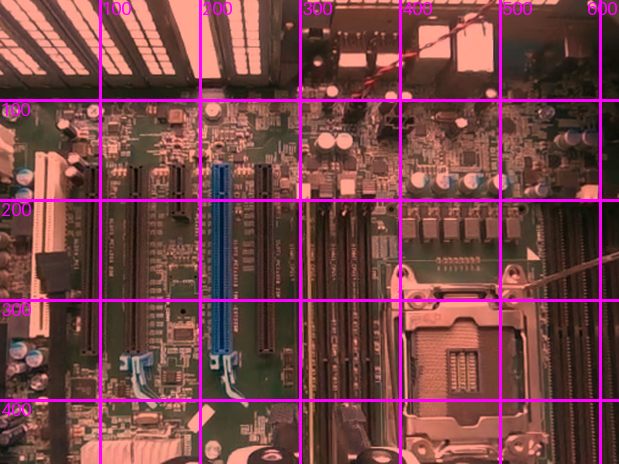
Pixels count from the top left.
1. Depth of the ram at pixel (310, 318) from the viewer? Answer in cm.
approx. 22.8cm
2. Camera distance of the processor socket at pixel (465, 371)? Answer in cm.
approx. 23.2cm
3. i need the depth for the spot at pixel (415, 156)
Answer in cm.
approx. 24.8cm
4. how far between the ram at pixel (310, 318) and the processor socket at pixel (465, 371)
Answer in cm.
approx. 8.0cm
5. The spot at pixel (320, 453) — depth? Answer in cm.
approx. 22.0cm
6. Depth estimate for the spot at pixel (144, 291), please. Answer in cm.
approx. 22.5cm
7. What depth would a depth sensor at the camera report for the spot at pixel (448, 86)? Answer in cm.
approx. 24.2cm
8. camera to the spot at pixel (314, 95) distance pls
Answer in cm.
approx. 24.9cm
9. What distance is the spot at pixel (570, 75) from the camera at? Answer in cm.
approx. 26.1cm
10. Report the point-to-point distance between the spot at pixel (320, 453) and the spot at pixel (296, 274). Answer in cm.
approx. 8.6cm
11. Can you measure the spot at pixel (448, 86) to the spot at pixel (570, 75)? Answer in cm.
approx. 7.2cm
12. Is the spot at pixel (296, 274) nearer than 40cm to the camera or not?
yes
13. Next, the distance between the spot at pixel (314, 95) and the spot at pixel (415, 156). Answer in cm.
approx. 6.0cm
